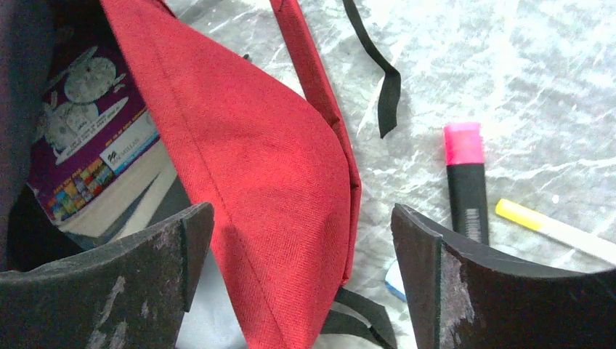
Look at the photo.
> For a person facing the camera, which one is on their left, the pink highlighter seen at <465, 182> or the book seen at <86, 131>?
The pink highlighter.
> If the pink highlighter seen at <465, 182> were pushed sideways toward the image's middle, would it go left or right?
Left.
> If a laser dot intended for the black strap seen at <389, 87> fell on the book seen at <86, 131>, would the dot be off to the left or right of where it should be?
Left.
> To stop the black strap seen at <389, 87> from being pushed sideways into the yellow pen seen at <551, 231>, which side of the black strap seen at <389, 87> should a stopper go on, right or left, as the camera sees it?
Right.
